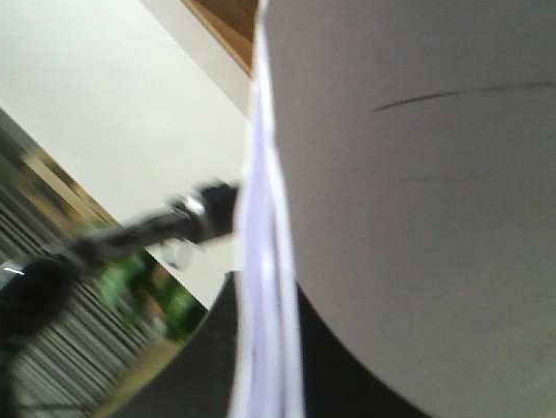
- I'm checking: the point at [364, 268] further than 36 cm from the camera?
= No
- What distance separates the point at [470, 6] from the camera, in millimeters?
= 187
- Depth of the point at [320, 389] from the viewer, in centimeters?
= 7.3
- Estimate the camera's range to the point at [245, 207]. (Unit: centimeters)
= 10.3
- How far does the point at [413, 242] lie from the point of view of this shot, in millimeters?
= 216
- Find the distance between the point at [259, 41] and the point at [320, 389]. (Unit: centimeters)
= 8.8
